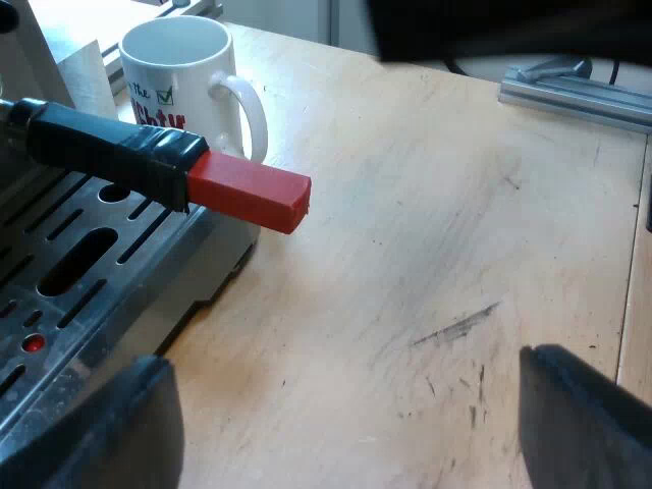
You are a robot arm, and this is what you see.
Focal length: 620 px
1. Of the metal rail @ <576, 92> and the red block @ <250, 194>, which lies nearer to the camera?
Looks like the red block.
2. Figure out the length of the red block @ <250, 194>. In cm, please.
Roughly 4.9 centimeters at its longest.
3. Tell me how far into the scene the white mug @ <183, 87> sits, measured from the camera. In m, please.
Looks like 0.434 meters.
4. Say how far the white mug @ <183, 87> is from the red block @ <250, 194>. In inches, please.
Looks like 9.0 inches.
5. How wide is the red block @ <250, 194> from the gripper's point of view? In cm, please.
It's about 2.4 centimeters across.
